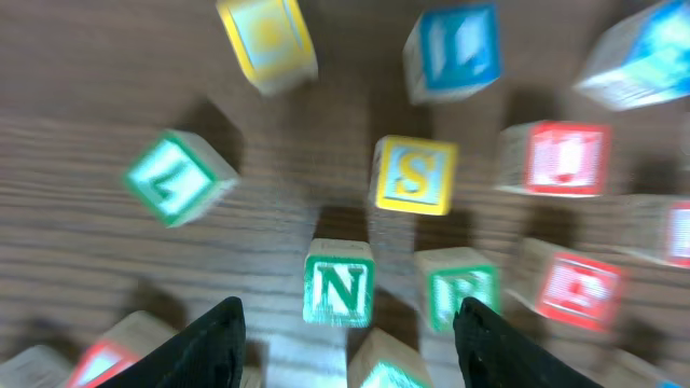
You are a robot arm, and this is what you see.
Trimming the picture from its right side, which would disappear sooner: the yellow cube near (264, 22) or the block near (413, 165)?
the block
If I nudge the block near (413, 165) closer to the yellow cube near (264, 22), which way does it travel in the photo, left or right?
left
